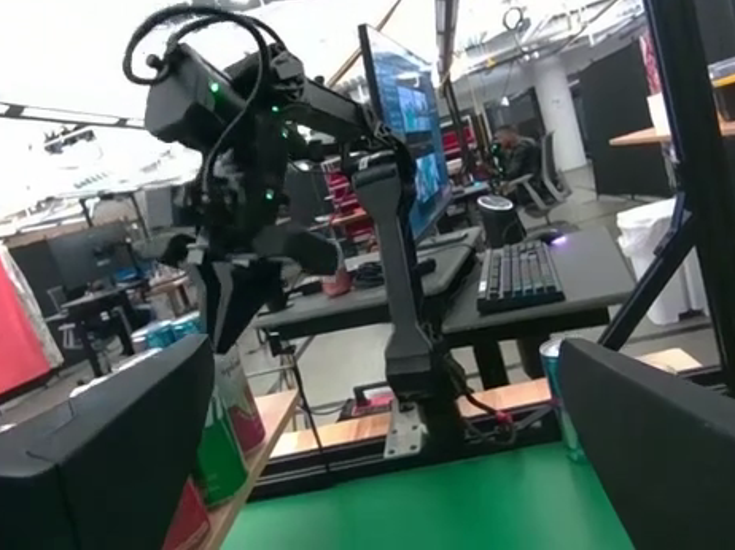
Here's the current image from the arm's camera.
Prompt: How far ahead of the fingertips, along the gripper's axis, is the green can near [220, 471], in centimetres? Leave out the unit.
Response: 26.6

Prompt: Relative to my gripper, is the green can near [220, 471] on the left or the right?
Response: left

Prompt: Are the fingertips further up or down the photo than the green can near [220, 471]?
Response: up

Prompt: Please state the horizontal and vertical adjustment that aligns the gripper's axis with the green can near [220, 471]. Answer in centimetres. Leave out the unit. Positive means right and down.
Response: -11.7, 26.6

